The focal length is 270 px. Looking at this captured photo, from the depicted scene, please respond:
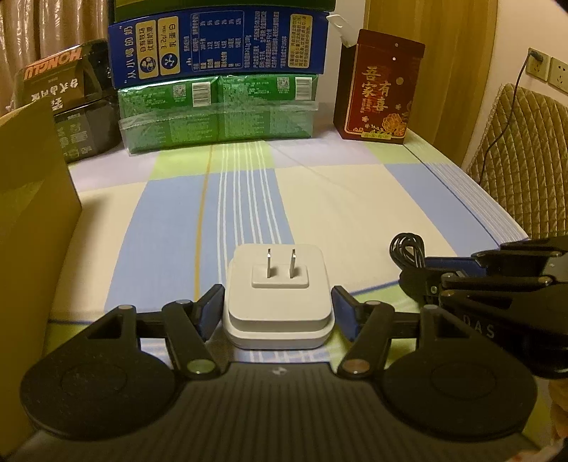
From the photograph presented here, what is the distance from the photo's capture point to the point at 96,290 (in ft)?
0.51

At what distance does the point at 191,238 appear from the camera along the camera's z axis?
20.3 cm

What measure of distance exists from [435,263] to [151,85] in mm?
348

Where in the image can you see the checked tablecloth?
(355, 199)

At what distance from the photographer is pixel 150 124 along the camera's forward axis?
0.29 m

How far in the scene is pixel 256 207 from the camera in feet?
0.78

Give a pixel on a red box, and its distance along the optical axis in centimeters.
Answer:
[380, 92], 30.9 centimeters

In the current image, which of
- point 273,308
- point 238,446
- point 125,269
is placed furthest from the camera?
point 125,269

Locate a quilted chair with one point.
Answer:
(522, 156)

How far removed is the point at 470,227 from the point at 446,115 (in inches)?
22.61

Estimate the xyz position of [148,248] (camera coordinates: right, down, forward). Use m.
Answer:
(-0.104, 0.018, 0.192)

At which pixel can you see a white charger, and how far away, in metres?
(278, 302), 0.128 metres

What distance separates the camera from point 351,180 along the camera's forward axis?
28.1 centimetres

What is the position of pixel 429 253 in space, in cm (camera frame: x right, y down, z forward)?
(12.9, 2.3, 20.2)

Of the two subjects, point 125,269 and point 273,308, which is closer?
point 273,308

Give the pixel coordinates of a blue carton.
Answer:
[219, 46]

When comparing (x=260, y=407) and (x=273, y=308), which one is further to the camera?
(x=273, y=308)

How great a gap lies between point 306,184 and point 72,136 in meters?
0.33

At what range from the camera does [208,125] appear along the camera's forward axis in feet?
1.02

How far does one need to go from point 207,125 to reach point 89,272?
0.743 feet

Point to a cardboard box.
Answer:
(31, 220)

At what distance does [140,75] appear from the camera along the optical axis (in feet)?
0.83

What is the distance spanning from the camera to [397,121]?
0.34 meters
